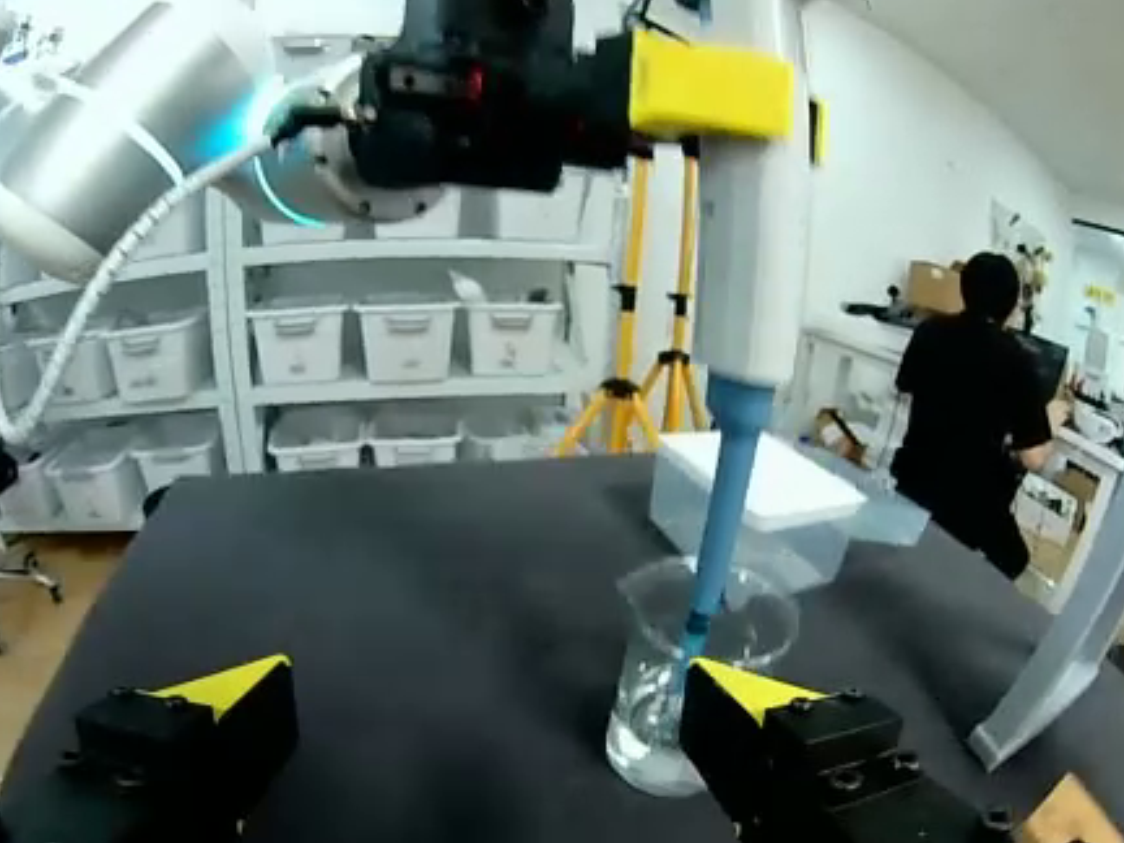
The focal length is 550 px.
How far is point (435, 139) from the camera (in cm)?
16.8
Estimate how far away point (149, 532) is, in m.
0.366
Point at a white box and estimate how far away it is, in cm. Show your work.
Location: (409, 331)
Edge pixels: (362, 339), (451, 339)
Size in the image = 451 − 362 = 89 px
Actual size ≈ 25.2 cm
Distance = focal length × actual size ÷ size in the image = 550 × 25.2 ÷ 89 = 155.7 cm
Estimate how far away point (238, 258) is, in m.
1.353
